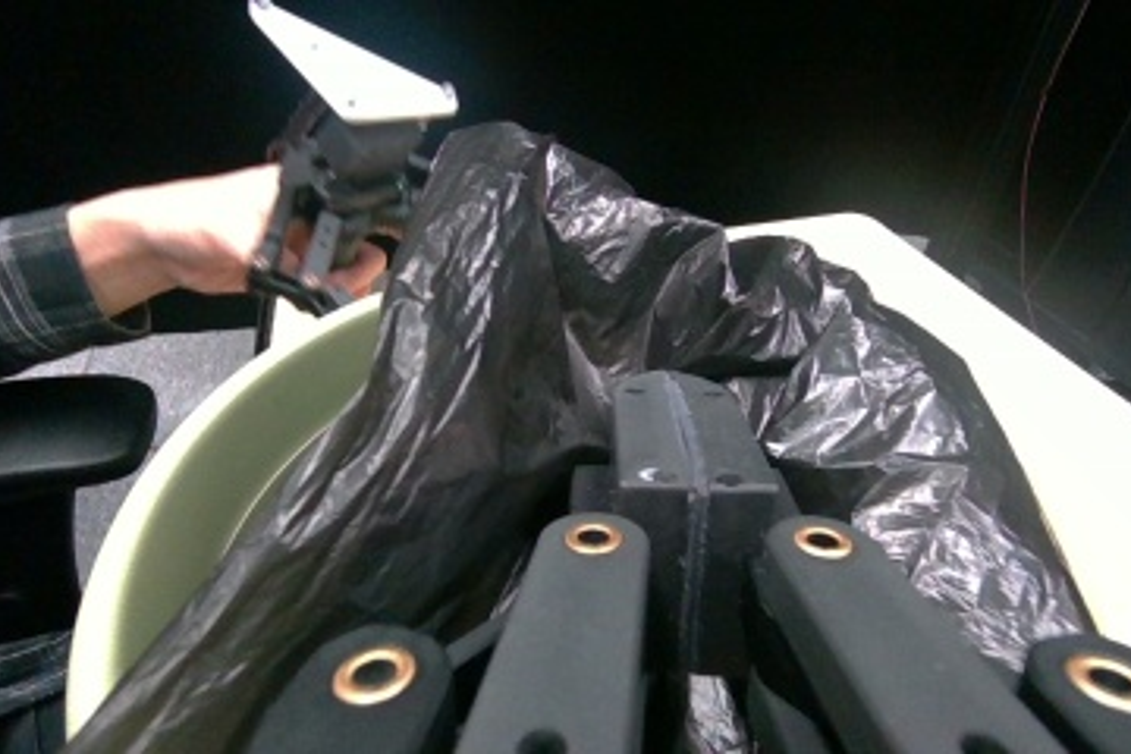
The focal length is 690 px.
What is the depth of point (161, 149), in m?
1.030
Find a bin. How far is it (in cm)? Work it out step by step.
Position in the image: (230, 457)
Edge pixels: (69, 654), (340, 317)
Apparent size = √((340 − 69)² + (654 − 317)²) = 432 px
Real size ≈ 11.0 cm
Distance from the camera = focal length × real size ÷ apparent size = 690 × 11.0 ÷ 432 = 17.6 cm
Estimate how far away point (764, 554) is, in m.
0.074
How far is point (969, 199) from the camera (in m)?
1.528
